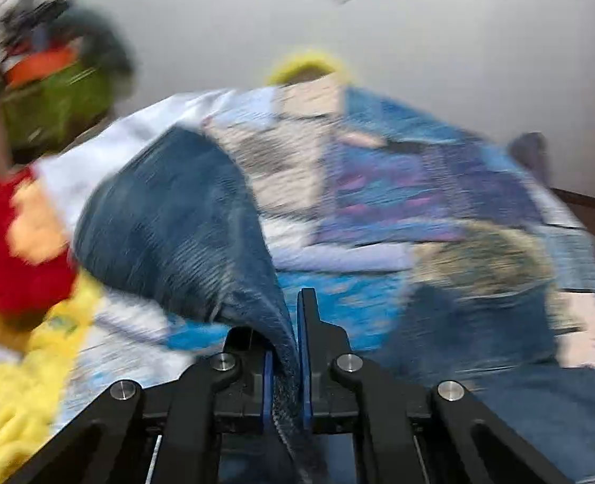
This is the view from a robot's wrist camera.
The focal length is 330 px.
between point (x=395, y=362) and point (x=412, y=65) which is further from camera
point (x=412, y=65)

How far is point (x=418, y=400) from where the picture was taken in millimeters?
66

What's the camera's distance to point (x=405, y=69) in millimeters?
1211

